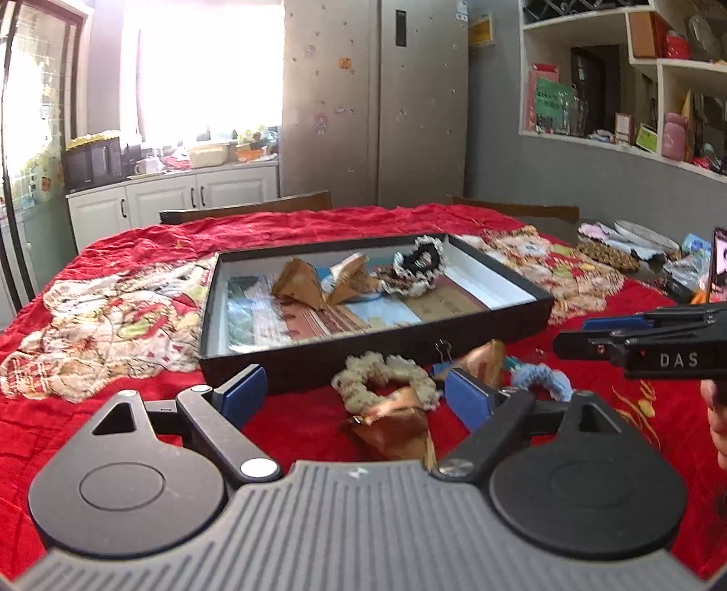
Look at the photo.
is the red patterned cloth located at [114, 318] behind the cream scrunchie located at [386, 378] depth-wise
yes
Say which is more distant from the camera: the shallow black tray located at [318, 359] or the golden paper cone located at [395, 430].
the shallow black tray
From the camera's viewpoint, is the fridge located at [377, 100] closer in than the binder clip located at [441, 353]?
no
Who's closer to the camera, the spot at pixel [155, 351] or the blue scrunchie located at [543, 382]?
the blue scrunchie located at [543, 382]
How much distance separates the camera from the spot at pixel [450, 108]? No need to be exact.
146 centimetres
distance camera the spot at pixel [500, 280]
No need to be exact.
38 centimetres
